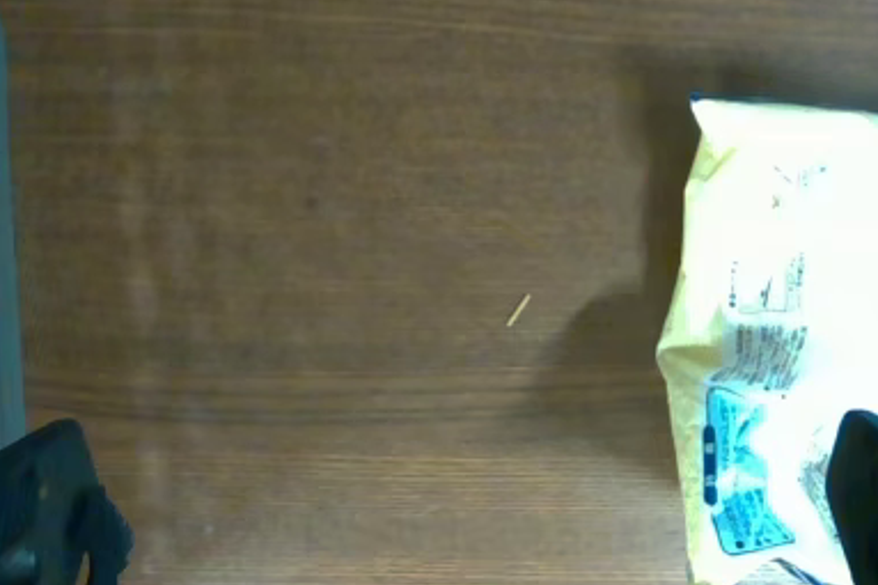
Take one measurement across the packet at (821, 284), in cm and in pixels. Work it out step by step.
True size ≈ 17.0 cm
Edge pixels: (782, 558), (846, 111)
Size in pixels = √((846 - 782)² + (558 - 111)²) = 452 px
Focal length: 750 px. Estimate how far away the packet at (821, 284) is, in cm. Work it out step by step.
Depth = focal length × true size / size in pixels = 750 × 17.0 / 452 = 28.2 cm
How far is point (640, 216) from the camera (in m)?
0.321
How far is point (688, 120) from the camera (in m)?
0.322
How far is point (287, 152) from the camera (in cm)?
31.7
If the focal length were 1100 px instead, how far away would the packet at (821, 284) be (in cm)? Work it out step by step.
Depth = focal length × true size / size in pixels = 1100 × 17.0 / 452 = 41.4 cm
